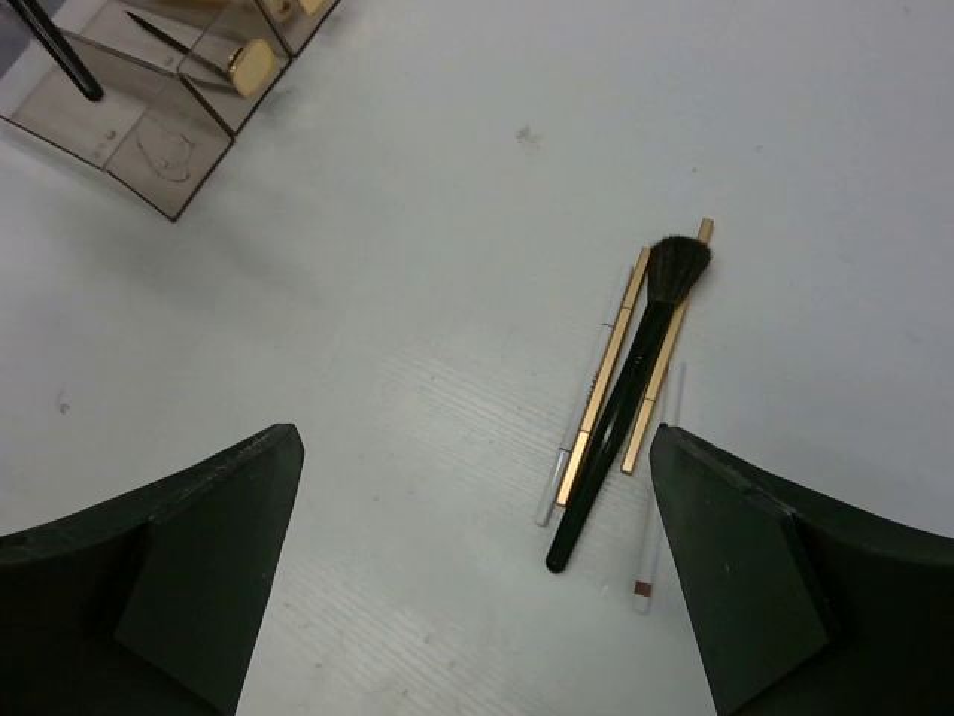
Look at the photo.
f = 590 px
1. Could you check whether the gripper is right or left of the black brush at x=680, y=257 in this image?
left
2. In which horizontal direction in the image must the slim white stick at x=674, y=387 be moved to line up with the gripper?
left
3. Is 32 cm of forward travel too little to carry the fingertips to the point where they line up with the black brush at x=680, y=257? (Y/N)
N
4. Up or down in the image: which way must the black brush at x=680, y=257 move to reach the slim white stick at x=674, y=387?
down
5. Does 6 cm of forward motion overshoot the slim white stick at x=674, y=387, in terms of where the gripper's fingertips end up? (Y/N)
N
